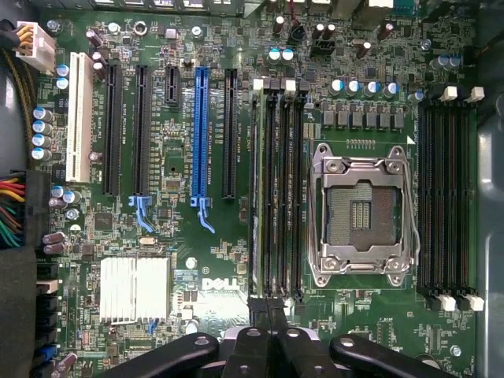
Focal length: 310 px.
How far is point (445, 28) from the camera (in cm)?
23.5
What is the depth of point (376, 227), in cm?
22.4
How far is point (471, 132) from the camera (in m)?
0.231
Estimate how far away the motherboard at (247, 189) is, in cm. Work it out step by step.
True span ≈ 30.3 cm
Edge pixels: (53, 189), (474, 189)
Span in the image = 474 - 53 = 421 px
Distance from the camera = focal length * true span / span in the image = 310 * 30.3 / 421 = 22.3 cm
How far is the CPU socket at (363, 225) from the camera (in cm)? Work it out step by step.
True span ≈ 8.3 cm
Edge pixels: (363, 158), (363, 273)
Span in the image = 273 - 158 = 115 px
Distance from the camera = focal length * true span / span in the image = 310 * 8.3 / 115 = 22.4 cm
